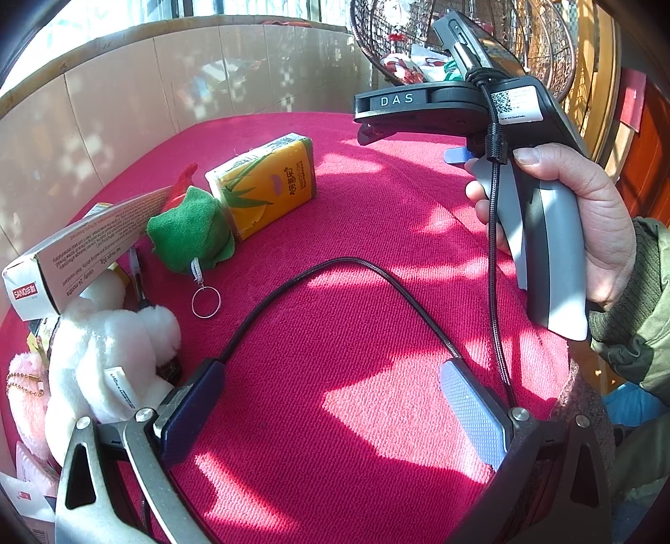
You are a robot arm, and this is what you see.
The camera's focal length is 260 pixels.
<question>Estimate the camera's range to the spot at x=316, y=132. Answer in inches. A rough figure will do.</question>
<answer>Along the camera's viewing axis, the spot at x=316, y=132 is 12 in out.</answer>
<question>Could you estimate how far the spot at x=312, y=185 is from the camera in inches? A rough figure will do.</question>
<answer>The range from the camera to the spot at x=312, y=185 is 8 in.</answer>
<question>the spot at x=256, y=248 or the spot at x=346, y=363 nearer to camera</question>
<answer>Looking at the spot at x=256, y=248 and the spot at x=346, y=363, what sits nearer the lens is the spot at x=346, y=363.</answer>
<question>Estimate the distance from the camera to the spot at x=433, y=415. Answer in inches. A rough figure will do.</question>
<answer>The distance from the camera to the spot at x=433, y=415 is 4 in.</answer>
